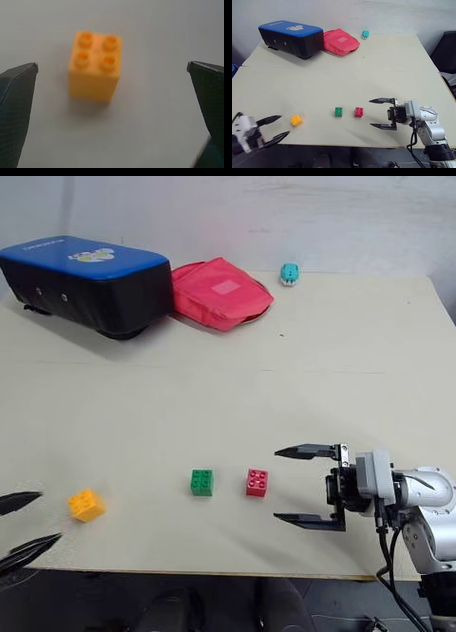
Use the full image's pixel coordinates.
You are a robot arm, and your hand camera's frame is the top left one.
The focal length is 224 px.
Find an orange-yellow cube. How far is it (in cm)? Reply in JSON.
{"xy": [95, 65], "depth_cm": 13.0}
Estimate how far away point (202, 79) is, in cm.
8.7
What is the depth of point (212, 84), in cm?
8.0
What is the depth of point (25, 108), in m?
0.08
